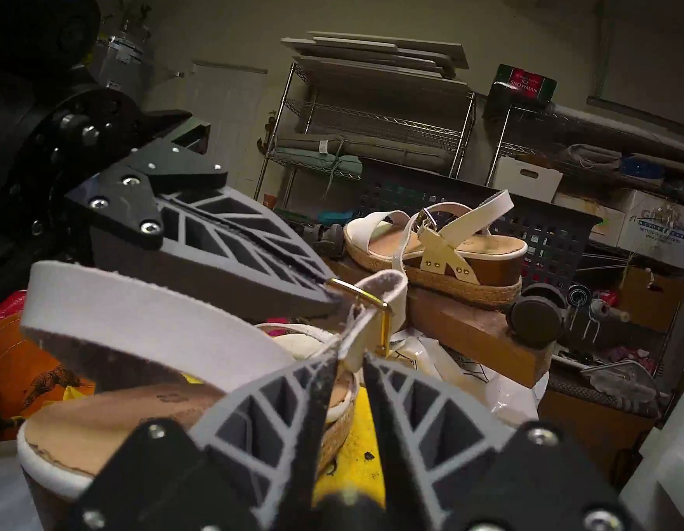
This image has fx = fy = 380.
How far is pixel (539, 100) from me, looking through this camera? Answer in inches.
72.1
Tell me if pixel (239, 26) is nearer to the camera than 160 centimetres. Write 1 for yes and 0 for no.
0
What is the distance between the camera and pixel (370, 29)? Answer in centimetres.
261.1
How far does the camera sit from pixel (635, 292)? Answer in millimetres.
1764
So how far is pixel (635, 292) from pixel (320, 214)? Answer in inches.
77.5
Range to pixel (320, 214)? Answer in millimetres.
2671
